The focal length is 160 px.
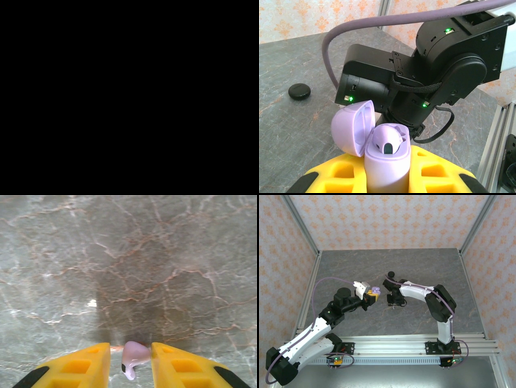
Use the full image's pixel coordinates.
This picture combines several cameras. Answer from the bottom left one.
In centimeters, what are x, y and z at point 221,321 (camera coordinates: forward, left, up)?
(8.4, -4.9, -1.7)

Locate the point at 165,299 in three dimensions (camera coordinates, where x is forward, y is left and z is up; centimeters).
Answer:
(8.4, -1.9, -0.5)

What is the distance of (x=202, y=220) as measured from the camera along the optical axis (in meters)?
0.068

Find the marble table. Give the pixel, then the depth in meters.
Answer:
(132, 262), 0.079 meters

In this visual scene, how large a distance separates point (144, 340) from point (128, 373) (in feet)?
0.080

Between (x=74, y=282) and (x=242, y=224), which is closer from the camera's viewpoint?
(x=242, y=224)

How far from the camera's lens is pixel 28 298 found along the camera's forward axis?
0.315ft

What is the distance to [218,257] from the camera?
72 mm

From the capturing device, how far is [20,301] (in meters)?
0.098

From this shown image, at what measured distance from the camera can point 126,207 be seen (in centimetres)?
7.0

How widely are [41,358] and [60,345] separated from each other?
0.077 feet

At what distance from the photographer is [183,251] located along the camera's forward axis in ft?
0.241

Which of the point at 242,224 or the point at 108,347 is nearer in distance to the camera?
the point at 242,224

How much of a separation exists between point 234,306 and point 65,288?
92mm

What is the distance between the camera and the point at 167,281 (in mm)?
80

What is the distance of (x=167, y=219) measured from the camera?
0.228ft
